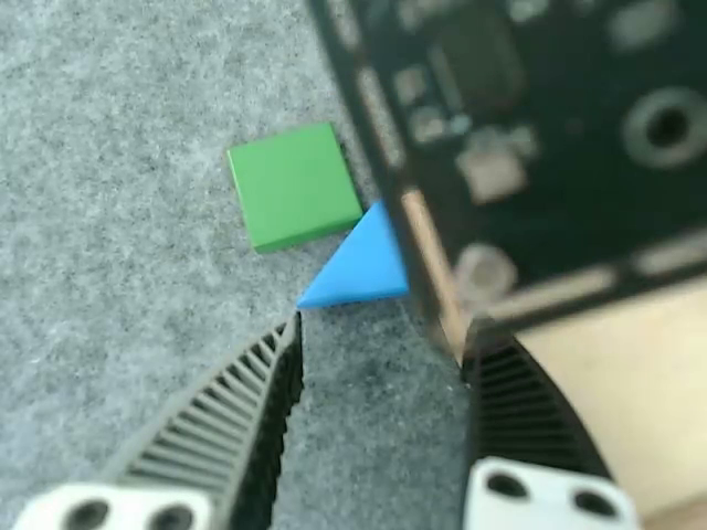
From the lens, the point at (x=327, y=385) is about 13.6 cm away.
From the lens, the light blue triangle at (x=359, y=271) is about 13.0 cm away.
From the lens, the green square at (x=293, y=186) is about 14.1 cm away.
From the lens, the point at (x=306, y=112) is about 15.4 cm away.
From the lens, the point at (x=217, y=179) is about 14.7 cm away.
